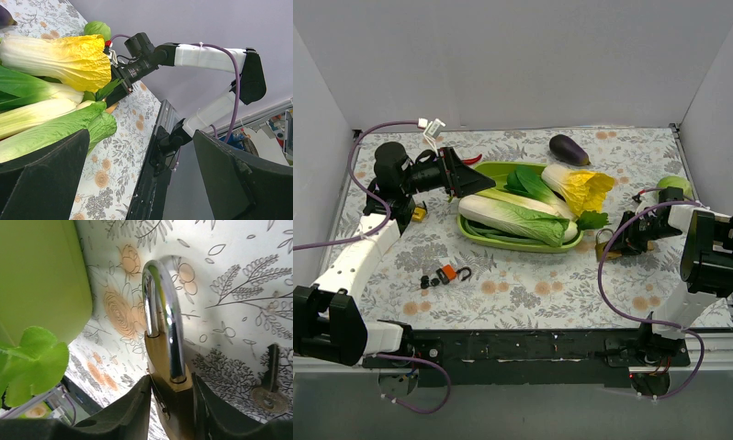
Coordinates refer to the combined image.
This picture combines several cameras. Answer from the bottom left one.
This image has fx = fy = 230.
To center the gripper on the small dark key @ (x=268, y=386), go left or right? Tell me briefly.
=> Right, that's it.
Sideways, where's the brass padlock @ (x=172, y=409) compared to the fingertips? Tell me briefly.
=> About 0.001 metres to the right, I think.
